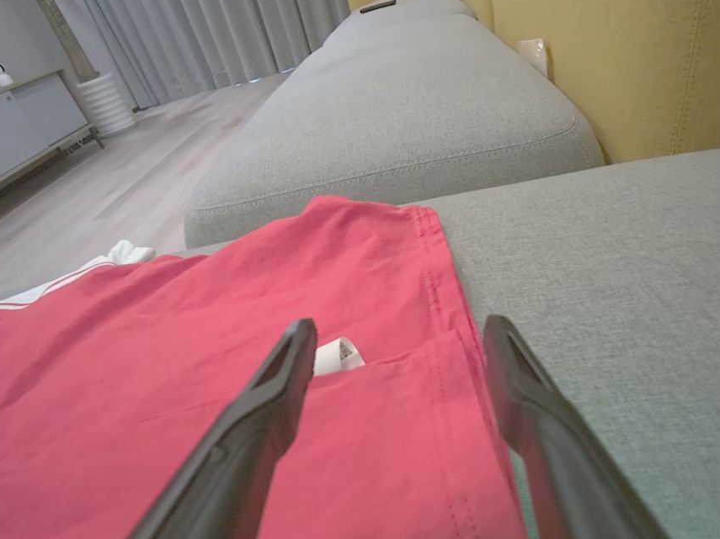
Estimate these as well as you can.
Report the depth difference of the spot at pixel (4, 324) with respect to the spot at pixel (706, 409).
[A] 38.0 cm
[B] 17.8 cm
B
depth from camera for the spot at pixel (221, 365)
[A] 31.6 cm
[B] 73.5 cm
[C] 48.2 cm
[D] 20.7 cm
D
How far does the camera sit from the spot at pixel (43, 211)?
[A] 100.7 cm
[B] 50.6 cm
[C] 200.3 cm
C
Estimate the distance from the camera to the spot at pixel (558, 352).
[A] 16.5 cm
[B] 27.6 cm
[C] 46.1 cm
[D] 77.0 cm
A
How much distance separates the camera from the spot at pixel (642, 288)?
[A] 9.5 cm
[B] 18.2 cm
B
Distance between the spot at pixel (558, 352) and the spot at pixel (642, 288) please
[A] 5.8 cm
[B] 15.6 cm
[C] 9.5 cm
A
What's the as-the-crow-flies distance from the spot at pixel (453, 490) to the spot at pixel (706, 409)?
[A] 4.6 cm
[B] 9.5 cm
B
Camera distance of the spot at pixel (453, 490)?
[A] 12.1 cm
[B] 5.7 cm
A
